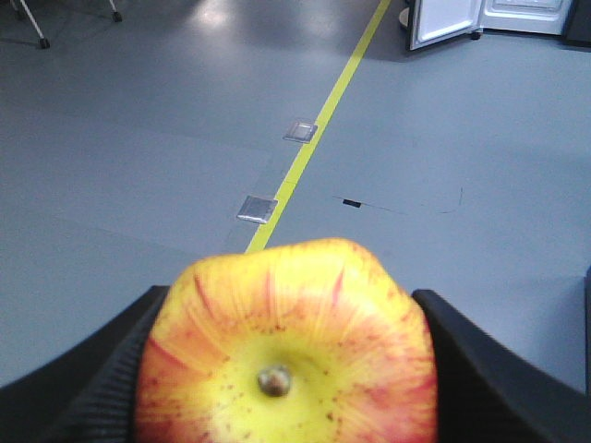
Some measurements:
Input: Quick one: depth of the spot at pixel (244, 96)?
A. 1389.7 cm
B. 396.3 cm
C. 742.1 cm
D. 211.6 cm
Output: D
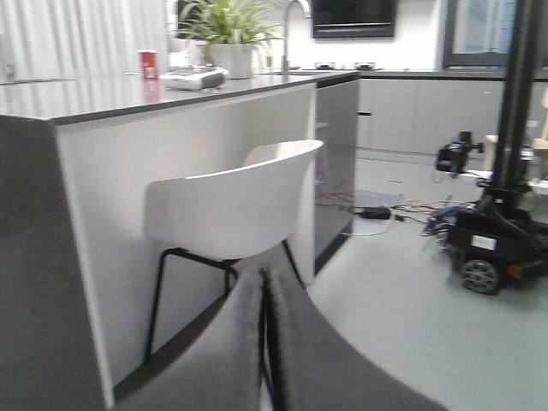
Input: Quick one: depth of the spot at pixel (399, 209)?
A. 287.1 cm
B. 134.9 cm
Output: A
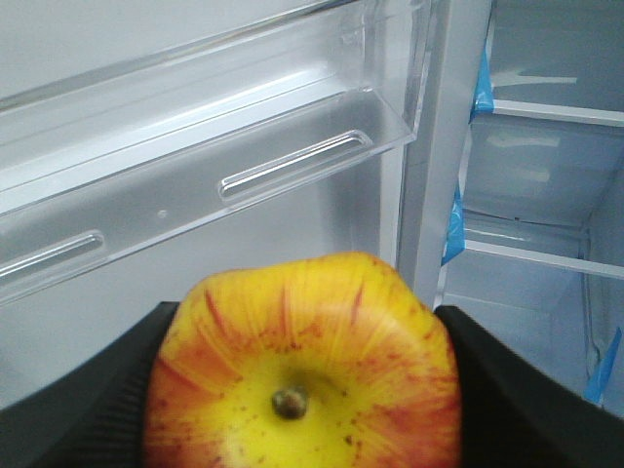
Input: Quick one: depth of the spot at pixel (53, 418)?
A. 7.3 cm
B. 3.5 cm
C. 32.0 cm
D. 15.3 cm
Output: A
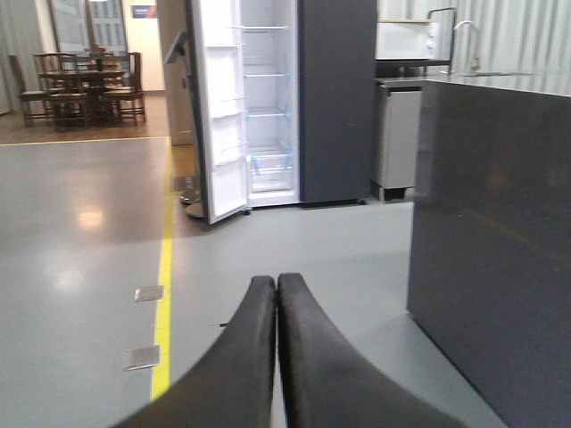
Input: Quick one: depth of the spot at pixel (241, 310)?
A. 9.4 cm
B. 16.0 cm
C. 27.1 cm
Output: A
